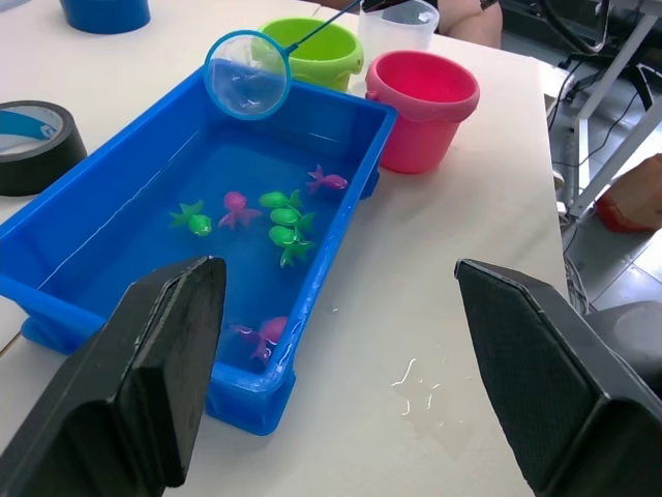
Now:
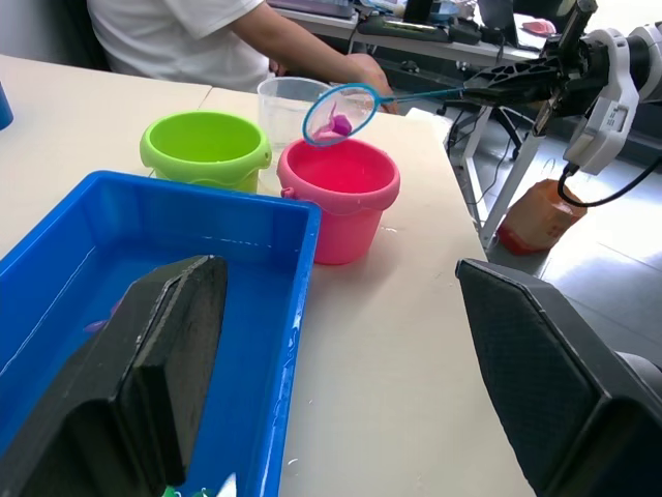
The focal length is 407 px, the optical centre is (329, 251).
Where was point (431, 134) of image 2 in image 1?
[534, 74]
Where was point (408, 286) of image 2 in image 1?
[469, 204]
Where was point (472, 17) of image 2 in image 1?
out of view
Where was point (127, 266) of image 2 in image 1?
[227, 142]
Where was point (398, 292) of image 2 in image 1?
[458, 207]
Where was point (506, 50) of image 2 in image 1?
out of view
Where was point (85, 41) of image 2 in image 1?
out of view
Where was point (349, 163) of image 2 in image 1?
[435, 80]
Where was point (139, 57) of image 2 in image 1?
out of view
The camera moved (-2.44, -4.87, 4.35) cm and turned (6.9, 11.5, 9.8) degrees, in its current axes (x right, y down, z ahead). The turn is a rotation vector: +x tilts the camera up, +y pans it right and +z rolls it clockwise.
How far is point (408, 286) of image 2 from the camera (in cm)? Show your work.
In image 1: (469, 204)
Lens distortion: small
Without the rotation = (469, 204) rotated by (-6.9, -11.5, -9.8) degrees = (377, 239)
Parallax in y = 239 - 286 = -47 px
Pixels from centre = 239 - 251 = -12 px
Depth = (focal length * move down - pixels from centre * move ahead) / parallax = (407 * (-4.87) - (-12) * 4.35) / (-47) = (-1982.09 - (-52.2)) / (-47) = -1929.89 / (-47) = 41.1 cm
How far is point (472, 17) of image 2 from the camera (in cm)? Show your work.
In image 1: out of view, so can't triangulate
Depth by eye ~ 106.0 cm
